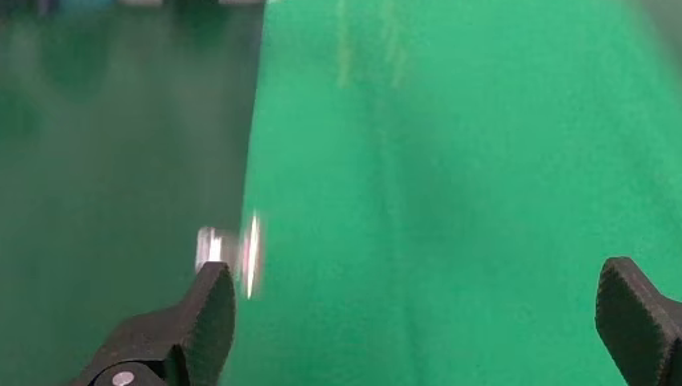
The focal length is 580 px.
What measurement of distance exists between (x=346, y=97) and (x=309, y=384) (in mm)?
364

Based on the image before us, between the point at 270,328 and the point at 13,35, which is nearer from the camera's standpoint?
the point at 270,328

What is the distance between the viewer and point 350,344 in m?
0.513

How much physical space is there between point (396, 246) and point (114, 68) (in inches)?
51.43

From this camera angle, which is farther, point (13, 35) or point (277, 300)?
point (13, 35)

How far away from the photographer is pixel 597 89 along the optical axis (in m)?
0.697

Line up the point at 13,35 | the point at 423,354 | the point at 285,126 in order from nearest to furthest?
1. the point at 423,354
2. the point at 285,126
3. the point at 13,35

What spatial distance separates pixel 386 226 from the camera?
59.4cm

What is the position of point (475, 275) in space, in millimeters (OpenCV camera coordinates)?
(130, 80, 548)

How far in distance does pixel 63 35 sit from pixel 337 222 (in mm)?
1474

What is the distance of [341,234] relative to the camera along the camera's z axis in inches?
23.21

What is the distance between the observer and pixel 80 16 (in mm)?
1795

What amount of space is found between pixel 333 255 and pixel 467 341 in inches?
6.14

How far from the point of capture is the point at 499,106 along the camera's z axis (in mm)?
692

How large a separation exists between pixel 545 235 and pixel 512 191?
0.063 m

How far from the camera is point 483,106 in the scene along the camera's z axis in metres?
0.695

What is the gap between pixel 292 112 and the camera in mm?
711

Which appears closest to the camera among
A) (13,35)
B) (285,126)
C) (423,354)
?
(423,354)

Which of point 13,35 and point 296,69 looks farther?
point 13,35

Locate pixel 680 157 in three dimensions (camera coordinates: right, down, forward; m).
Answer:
(0.374, -0.040, 0.618)

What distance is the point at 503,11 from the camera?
31.90 inches

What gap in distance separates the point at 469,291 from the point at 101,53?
1.460 m

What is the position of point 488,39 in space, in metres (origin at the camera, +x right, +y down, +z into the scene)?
(0.197, -0.203, 0.774)
